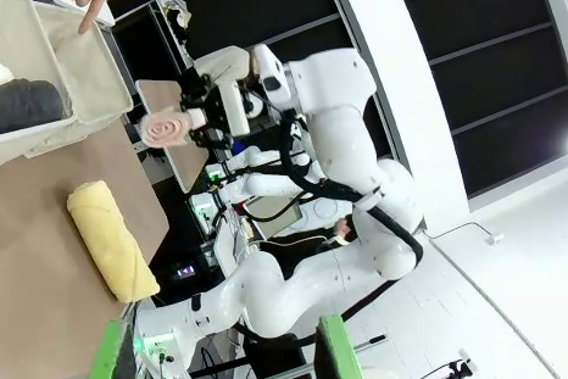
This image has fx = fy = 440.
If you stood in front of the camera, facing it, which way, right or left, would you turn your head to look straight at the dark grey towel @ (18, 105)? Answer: Right.
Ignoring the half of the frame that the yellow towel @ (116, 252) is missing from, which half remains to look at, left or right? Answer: Left.
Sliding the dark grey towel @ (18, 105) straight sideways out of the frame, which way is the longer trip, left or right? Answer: Right.
